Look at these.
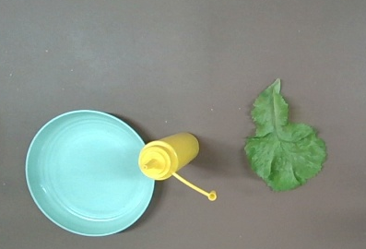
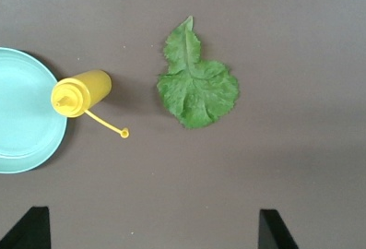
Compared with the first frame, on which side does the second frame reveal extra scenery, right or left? right
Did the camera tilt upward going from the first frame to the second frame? no
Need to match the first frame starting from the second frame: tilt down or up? up
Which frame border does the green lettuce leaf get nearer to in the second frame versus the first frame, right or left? left
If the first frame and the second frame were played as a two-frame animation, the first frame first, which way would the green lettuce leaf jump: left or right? left
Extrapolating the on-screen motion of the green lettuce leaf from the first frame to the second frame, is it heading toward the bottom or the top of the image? the top
